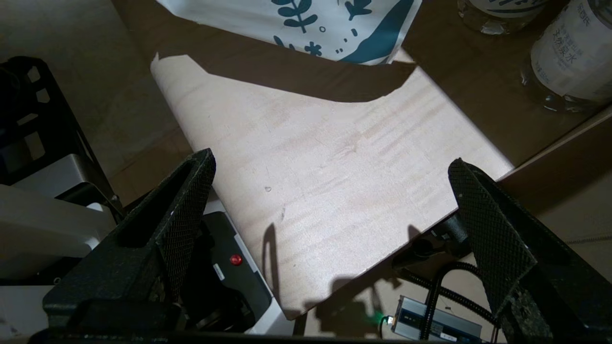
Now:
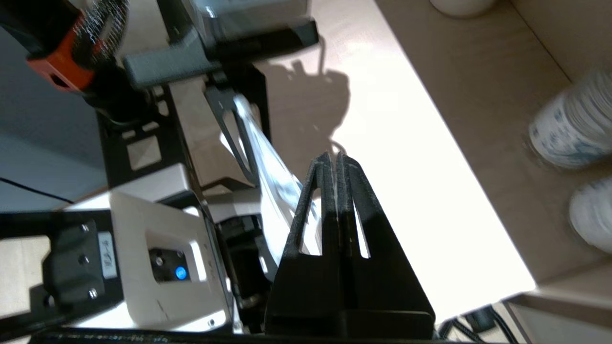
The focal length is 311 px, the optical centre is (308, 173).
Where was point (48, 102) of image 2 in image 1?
out of view
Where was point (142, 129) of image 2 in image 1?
[17, 124]
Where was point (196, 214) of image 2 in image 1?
[98, 209]
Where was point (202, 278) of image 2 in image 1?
hidden
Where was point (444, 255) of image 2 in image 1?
[395, 159]
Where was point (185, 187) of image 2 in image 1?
[80, 180]
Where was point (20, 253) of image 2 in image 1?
out of view
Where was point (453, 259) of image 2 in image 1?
[407, 161]
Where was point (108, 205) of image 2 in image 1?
out of view
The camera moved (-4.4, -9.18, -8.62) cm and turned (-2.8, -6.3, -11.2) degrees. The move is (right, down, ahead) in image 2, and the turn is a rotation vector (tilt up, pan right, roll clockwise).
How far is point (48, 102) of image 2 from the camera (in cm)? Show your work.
Match in image 1: out of view, so can't triangulate
Estimated depth ≈ 86.8 cm
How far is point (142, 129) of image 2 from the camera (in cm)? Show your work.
Match in image 1: (17, 124)
Lens distortion: small
Without the rotation = (17, 124) rotated by (2.8, 6.3, 11.2) degrees = (87, 65)
Shift in y = 65 − 129 = -64 px
Pixels from centre = 65 − 173 = -108 px
Depth = (focal length × move down − pixels from centre × move ahead) / shift = (311 × (-9.18) − (-108) × (-8.62)) / (-64) = (-2854.98 − 930.96) / (-64) = -3785.94 / (-64) = 59.2 cm
